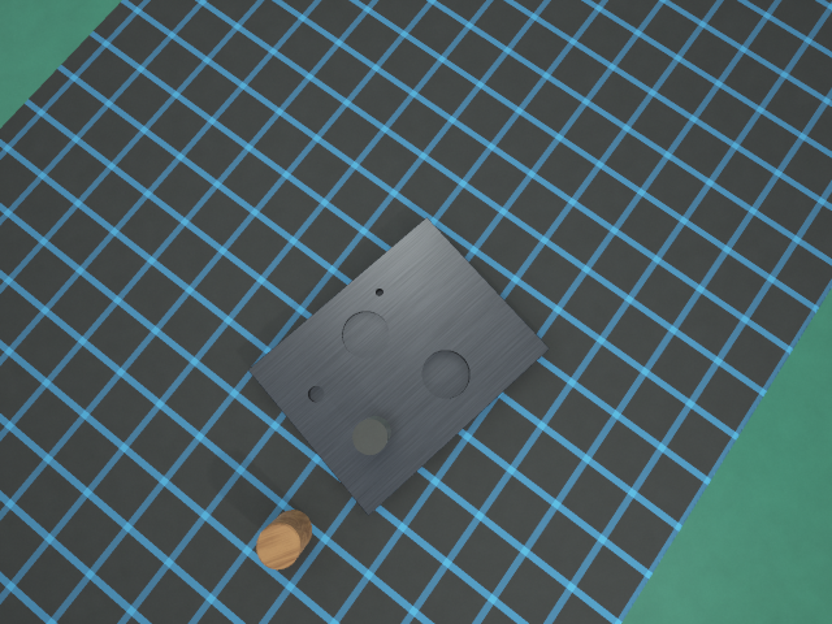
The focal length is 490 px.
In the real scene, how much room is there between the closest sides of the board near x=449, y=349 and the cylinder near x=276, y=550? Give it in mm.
37
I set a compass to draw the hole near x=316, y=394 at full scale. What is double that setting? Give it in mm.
12
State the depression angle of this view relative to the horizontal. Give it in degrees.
81
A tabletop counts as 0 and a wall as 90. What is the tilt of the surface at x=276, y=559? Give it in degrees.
0
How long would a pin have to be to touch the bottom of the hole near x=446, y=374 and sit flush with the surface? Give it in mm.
9
